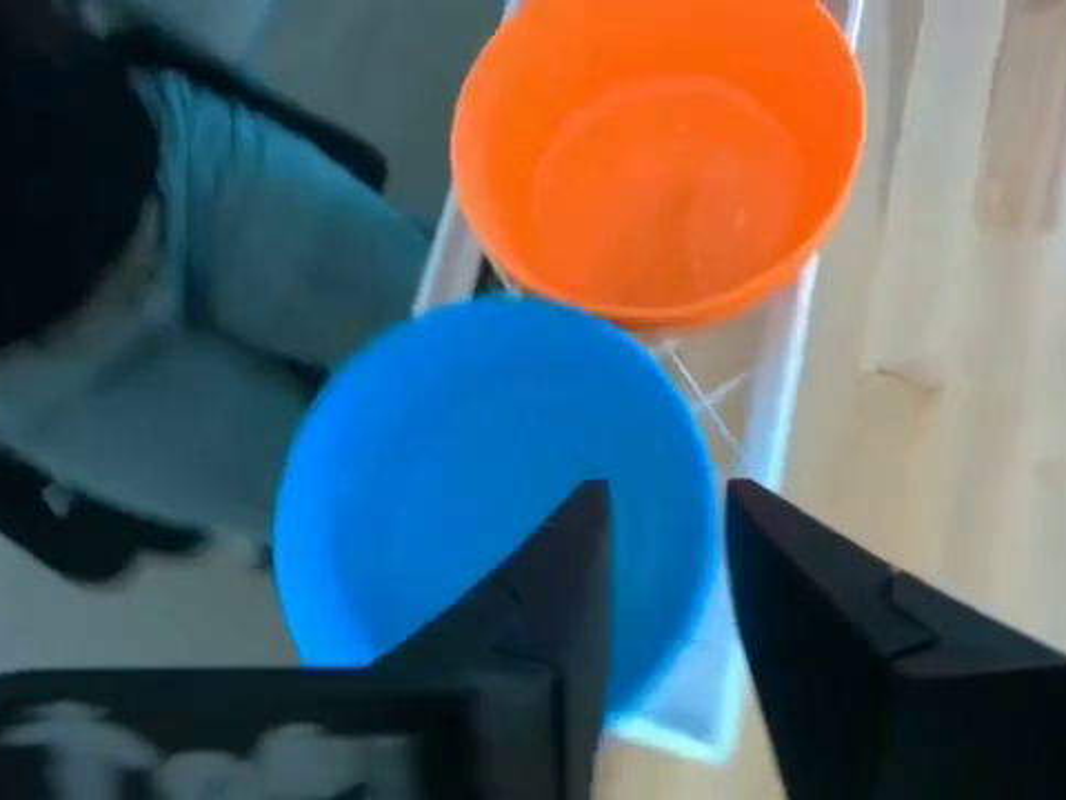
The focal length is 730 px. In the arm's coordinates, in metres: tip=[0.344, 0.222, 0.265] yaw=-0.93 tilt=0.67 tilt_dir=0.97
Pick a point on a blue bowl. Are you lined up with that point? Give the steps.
Blue bowl: pixel (503, 401)
Going straight down, the gripper lands at: (773, 575)
Error right in the picture ~ -0.070 m
Error up in the picture ~ 0.047 m
Picture right, in the arm's axes = (cos(yaw), sin(yaw)) = (cos(-0.93), sin(-0.93)) = (0.598, -0.802)
Picture up, in the arm's axes = (-sin(yaw), cos(yaw)) = (0.802, 0.598)
Move = error right * picture right + error up * picture up = -0.070 * (0.598, -0.802) + 0.047 * (0.802, 0.598) = (-0.004, 0.084) m
Target = tip + move = (0.344, 0.222) + (-0.004, 0.084) = (0.340, 0.306) m
Distance to move = sqrt((-0.004)**2 + 0.084**2) = 0.084 m
Lined up (within 0.02 m)? 0.084 >= 0.02, so no
